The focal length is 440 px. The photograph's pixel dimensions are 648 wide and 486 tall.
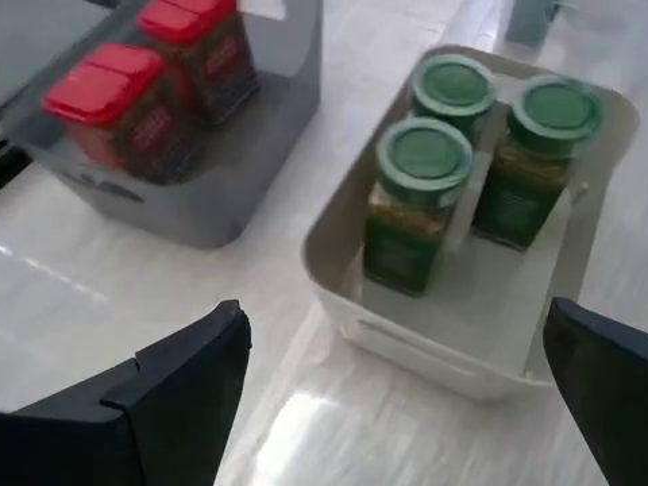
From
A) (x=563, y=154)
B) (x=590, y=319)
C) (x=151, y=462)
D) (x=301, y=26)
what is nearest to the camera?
(x=151, y=462)

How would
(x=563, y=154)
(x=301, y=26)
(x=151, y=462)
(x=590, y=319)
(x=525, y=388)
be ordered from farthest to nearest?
(x=301, y=26), (x=563, y=154), (x=525, y=388), (x=590, y=319), (x=151, y=462)

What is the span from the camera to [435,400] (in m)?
0.25

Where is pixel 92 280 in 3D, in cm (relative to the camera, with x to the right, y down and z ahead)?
(-15.6, 2.5, 30.6)

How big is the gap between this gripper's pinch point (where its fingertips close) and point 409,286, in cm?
15.8

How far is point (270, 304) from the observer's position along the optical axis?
0.940 ft

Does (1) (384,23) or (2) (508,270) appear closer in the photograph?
(2) (508,270)

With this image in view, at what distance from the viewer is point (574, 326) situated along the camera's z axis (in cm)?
8.8

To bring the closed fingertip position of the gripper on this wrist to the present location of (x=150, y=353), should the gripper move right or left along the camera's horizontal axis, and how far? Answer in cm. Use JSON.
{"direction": "left", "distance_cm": 4.8}

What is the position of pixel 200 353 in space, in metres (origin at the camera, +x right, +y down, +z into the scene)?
(-0.022, 0.020, 0.079)

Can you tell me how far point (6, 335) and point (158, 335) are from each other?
3.89 inches

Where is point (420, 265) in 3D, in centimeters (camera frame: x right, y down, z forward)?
(5.3, 1.2, 23.8)

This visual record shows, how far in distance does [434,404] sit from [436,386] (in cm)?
1.0

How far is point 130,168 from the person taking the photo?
0.29m

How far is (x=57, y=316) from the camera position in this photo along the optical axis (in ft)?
0.97

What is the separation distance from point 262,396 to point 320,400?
0.03 m

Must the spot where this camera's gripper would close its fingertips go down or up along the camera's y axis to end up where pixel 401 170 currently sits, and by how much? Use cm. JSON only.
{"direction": "up", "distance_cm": 5.3}

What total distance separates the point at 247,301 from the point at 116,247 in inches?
4.19

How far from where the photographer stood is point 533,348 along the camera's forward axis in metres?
0.25

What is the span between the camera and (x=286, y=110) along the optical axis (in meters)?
0.31

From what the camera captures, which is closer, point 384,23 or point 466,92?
point 466,92

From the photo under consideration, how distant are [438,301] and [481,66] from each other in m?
0.14

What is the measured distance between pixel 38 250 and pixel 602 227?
400mm

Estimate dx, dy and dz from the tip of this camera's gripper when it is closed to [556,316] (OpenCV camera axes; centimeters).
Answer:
(3.5, -0.4, -1.3)

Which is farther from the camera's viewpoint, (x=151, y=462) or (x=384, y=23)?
(x=384, y=23)

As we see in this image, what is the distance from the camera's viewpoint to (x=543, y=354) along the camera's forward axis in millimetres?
244

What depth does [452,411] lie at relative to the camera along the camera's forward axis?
0.798 feet
